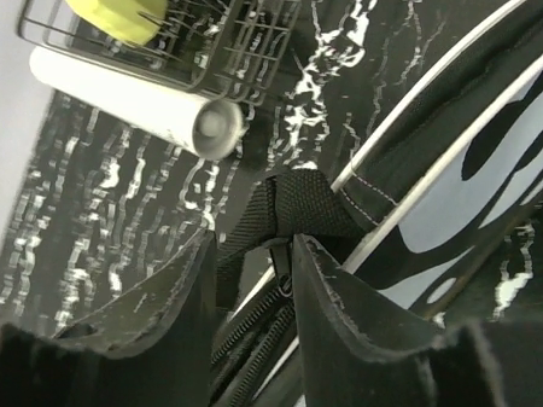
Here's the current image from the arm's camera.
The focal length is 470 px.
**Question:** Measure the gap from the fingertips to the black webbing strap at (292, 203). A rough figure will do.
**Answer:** Looks like 0.02 meters.

